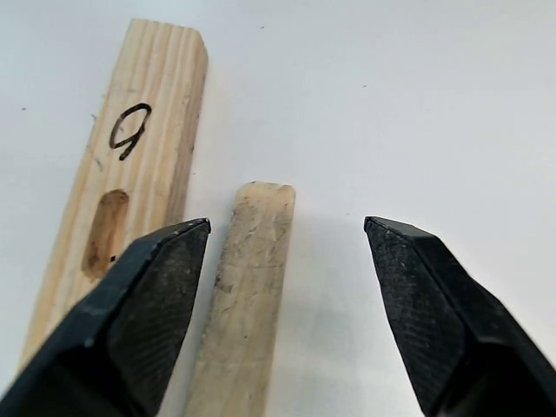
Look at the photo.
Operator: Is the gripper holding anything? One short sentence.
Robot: No, the gripper's fingers are open and not gripping anything.
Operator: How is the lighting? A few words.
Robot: Bright and fairly even
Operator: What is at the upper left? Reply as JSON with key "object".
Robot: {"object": "wooden piece with a slot and a handwritten mark"}
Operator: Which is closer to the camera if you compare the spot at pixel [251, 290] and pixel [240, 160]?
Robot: spot at pixel [251, 290]
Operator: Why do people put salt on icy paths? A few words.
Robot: To melt the ice
